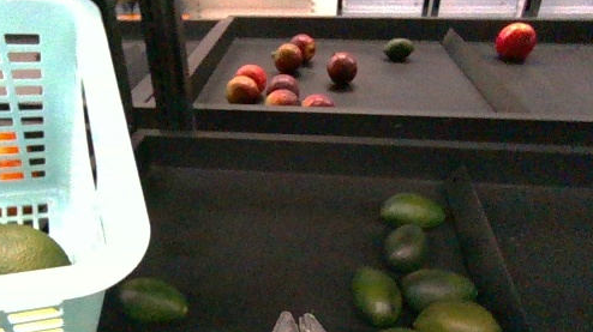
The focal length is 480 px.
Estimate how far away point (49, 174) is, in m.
0.453
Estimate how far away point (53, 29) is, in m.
0.374
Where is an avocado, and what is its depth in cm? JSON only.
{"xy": [378, 299], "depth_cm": 58.8}
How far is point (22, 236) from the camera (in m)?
0.353
